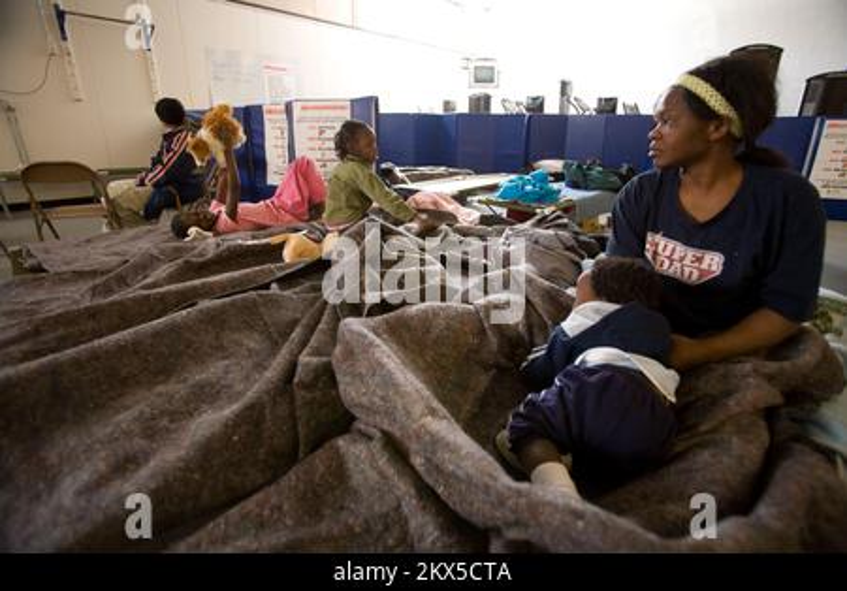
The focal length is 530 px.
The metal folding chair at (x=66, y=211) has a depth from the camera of 300 cm.
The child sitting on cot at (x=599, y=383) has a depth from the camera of 108 cm.
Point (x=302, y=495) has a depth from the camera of 103 cm.
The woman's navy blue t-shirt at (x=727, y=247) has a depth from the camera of 129 cm.
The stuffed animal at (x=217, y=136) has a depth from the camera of 241 cm.
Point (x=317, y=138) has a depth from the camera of 311 cm.
